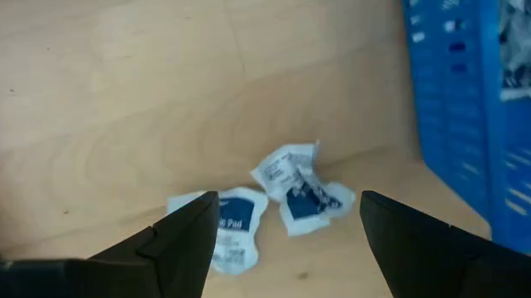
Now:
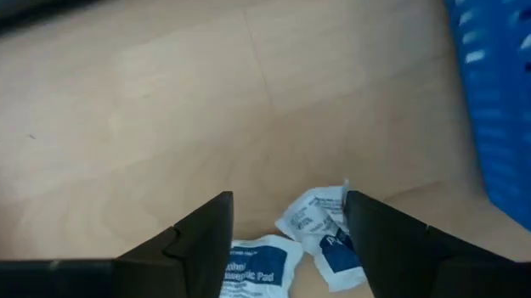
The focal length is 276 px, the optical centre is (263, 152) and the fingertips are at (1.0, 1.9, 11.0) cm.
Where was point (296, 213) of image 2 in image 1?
[270, 166]
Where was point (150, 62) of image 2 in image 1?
[129, 25]
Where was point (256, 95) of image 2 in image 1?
[230, 63]
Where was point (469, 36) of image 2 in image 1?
[415, 19]
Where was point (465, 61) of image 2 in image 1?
[412, 39]
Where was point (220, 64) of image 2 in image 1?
[197, 33]
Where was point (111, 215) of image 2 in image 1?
[94, 166]
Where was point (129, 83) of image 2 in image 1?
[107, 44]
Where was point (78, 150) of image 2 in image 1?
[59, 106]
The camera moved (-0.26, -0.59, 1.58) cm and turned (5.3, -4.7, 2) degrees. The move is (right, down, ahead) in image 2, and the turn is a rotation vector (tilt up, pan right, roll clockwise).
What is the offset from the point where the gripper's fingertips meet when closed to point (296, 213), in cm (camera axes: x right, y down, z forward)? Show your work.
Match in image 1: (270, 166)
Lens distortion: small, but the shift is too small to rely on once the turn is undone
Depth ~ 11.7 cm
Right of the camera = (x - centre x) * depth / focal length = (296 - 263) * 11.7 / 276 = 1.4 cm
Down from the camera = (y - centre y) * depth / focal length = (213 - 152) * 11.7 / 276 = 2.6 cm
Offset = (right, down, depth) - fingertips = (1.4, 2.6, 11.7) - (1.0, 1.9, 11.0) = (0.4, 0.7, 0.7) cm
Would closing now pinch that exact spot? yes
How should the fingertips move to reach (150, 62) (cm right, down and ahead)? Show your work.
Match in image 1: (129, 25)
Lens distortion: small
Corrected for the turn = (129, 25) rotated by (-5.3, 4.7, -2) degrees = (157, 63)
Parallax in x = 157 - 150 = 7 px, too small to triangulate
Depth ~ 11.5 cm
Right of the camera = (x - centre x) * depth / focal length = (150 - 263) * 11.5 / 276 = -4.7 cm
Down from the camera = (y - centre y) * depth / focal length = (62 - 152) * 11.5 / 276 = -3.8 cm
Offset = (right, down, depth) - fingertips = (-4.7, -3.8, 11.5) - (1.0, 1.9, 11.0) = (-5.7, -5.7, 0.5) cm
Would closing now pinch that exact spot? no
